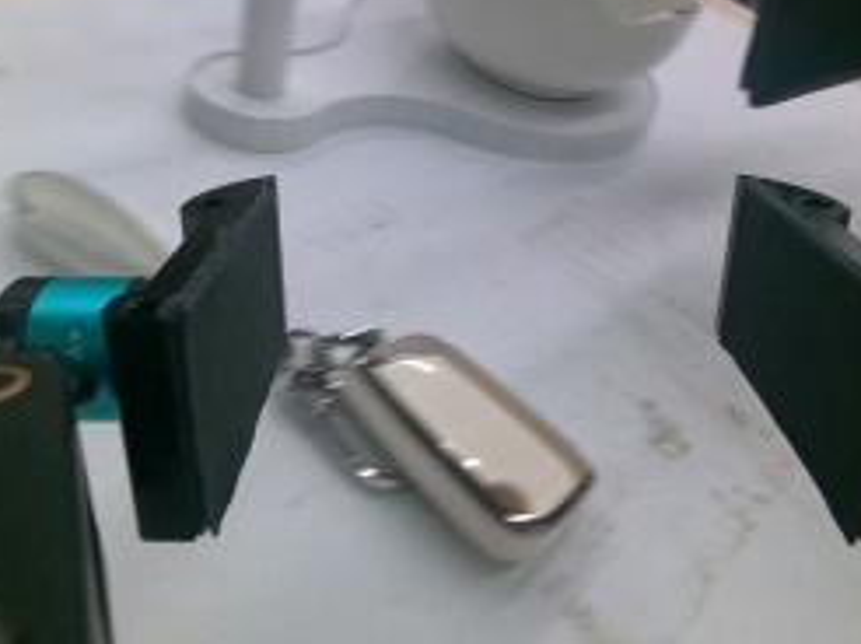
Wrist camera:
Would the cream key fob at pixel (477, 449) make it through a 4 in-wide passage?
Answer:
yes
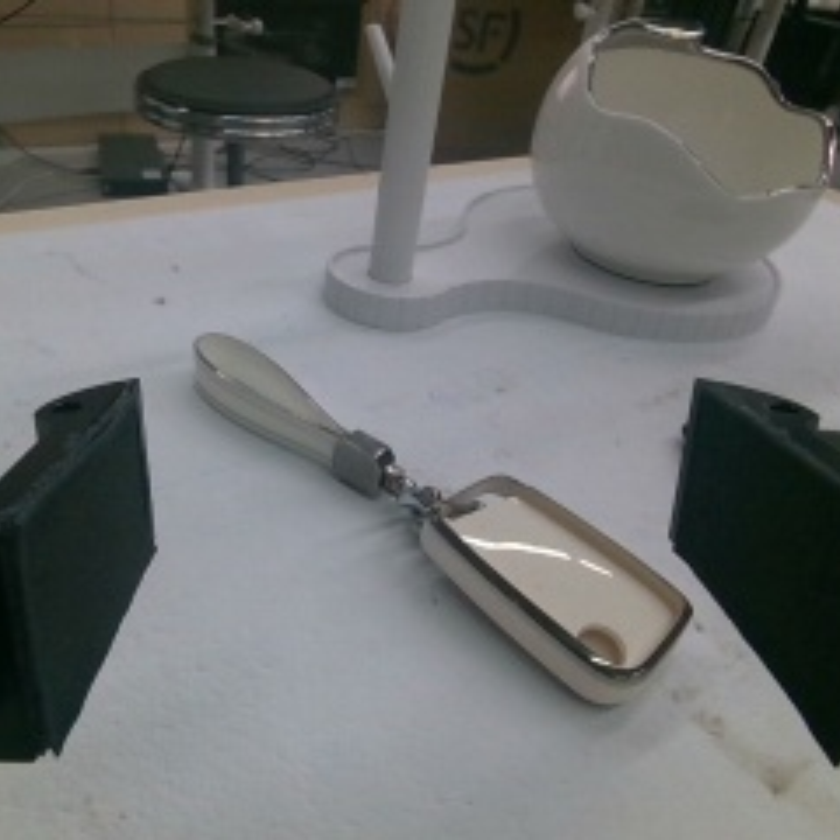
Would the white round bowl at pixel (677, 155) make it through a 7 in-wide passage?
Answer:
yes
